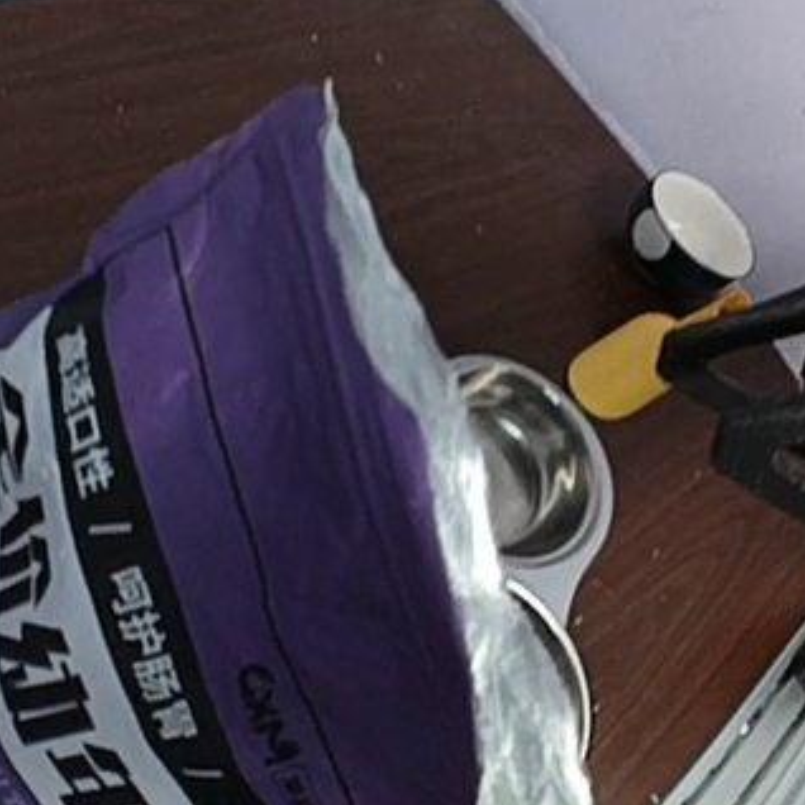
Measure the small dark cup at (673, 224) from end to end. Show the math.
True size ~ 10.3 cm
Endpoints: (647, 189), (723, 290)
Size in the image = sqrt((723 - 647)**2 + (290 - 189)**2) = 126 px
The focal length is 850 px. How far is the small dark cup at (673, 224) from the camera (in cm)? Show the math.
Depth = focal length * true size / size in the image = 850 * 10.3 / 126 = 69.5 cm
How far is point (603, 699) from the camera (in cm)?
48.7
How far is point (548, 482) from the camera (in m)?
0.505
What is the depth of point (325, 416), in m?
0.154
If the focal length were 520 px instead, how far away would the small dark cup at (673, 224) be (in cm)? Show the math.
Depth = focal length * true size / size in the image = 520 * 10.3 / 126 = 42.5 cm
